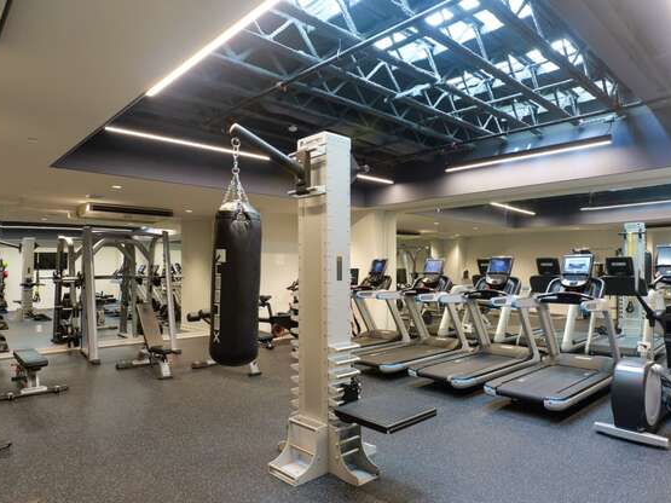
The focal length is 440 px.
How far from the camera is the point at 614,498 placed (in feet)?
8.72

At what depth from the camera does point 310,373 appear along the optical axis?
9.95 feet

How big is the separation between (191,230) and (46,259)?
6.25m

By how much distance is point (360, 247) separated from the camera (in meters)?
9.41

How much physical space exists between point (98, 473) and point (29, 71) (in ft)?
9.12

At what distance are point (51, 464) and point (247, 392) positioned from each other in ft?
6.87

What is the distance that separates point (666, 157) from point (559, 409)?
3353 millimetres

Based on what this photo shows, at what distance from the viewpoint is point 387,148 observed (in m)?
7.21

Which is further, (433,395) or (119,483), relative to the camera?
(433,395)

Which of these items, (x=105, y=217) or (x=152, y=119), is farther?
(x=105, y=217)

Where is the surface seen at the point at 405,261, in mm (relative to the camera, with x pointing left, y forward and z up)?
(-2107, 13248, -307)

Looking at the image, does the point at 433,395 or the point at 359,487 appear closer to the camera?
the point at 359,487

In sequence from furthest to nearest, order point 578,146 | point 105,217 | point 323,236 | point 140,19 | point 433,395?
point 105,217, point 578,146, point 433,395, point 323,236, point 140,19

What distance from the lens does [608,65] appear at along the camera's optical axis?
3722 mm

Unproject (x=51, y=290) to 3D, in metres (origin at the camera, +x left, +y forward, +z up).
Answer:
(9.75, 15.42, -1.35)

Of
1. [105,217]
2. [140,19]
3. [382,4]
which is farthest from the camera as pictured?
[105,217]

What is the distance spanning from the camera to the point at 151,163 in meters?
6.38

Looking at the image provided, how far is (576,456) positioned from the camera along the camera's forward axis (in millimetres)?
3284

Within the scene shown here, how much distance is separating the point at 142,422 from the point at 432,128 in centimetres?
518

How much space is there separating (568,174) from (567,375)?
275cm

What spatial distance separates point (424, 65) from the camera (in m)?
4.71

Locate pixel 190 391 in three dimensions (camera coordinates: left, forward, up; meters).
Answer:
(1.67, 5.13, -1.60)

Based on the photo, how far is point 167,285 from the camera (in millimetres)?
6935
